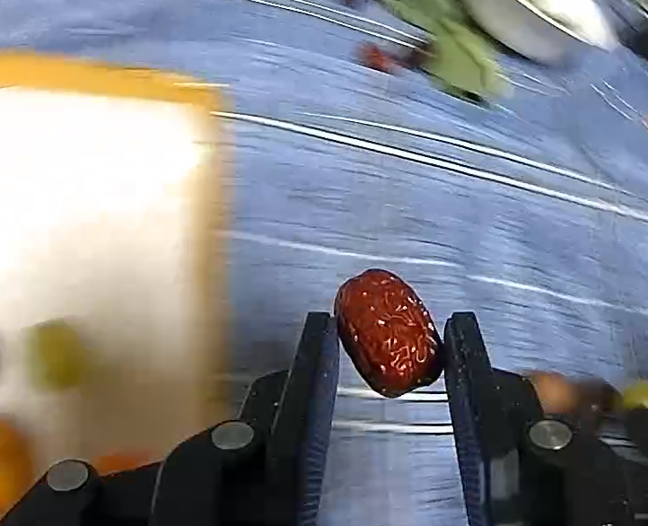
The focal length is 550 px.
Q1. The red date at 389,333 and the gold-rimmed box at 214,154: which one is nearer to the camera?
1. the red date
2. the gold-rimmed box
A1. 1

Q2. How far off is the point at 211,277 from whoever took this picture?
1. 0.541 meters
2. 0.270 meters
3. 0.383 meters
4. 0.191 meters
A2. 4

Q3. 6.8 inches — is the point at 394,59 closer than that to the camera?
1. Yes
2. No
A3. 2

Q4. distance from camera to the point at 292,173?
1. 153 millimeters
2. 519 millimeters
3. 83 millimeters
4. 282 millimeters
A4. 4

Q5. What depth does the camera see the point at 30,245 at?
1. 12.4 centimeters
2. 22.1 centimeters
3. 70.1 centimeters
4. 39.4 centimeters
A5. 2

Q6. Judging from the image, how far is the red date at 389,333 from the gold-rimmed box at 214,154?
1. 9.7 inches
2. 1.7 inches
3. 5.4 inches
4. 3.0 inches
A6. 3

